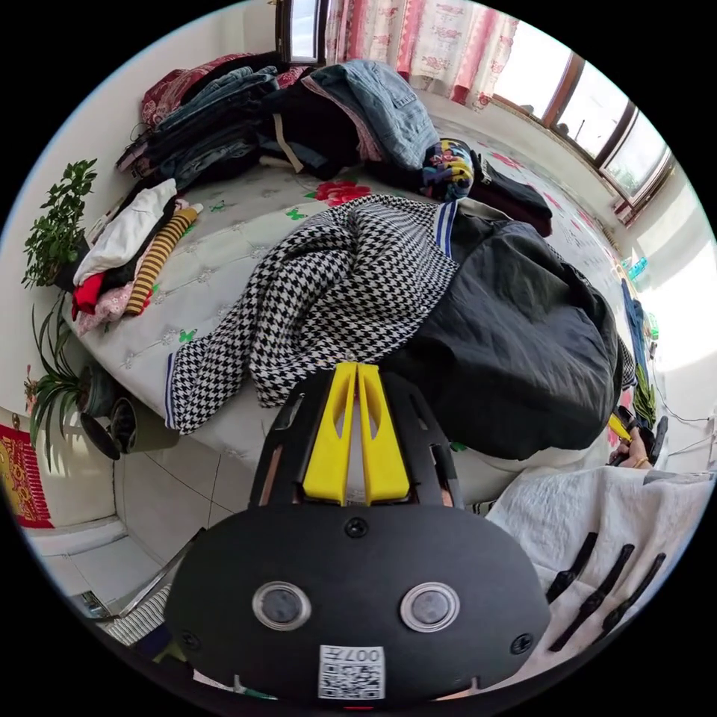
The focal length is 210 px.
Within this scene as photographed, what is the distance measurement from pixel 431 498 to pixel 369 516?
2.2 centimetres

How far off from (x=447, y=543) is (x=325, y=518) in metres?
0.034

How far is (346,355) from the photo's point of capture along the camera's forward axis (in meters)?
0.213

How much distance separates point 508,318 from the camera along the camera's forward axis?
22.1 centimetres

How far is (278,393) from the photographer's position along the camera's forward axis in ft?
0.604

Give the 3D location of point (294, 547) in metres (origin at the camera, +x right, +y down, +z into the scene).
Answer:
(-0.018, 0.047, 0.040)

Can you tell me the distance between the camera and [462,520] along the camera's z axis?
4.6 cm

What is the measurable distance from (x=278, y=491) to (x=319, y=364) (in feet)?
0.485

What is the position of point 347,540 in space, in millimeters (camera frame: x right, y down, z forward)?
(-4, 45, 43)

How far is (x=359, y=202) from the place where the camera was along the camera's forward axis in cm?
30.6

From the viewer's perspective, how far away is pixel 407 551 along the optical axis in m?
0.040

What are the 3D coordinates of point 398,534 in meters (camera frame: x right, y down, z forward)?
(0.009, 0.045, 0.044)

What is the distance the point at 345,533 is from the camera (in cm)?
4.4

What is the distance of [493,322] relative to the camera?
209mm

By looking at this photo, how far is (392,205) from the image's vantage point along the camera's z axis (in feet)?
1.061
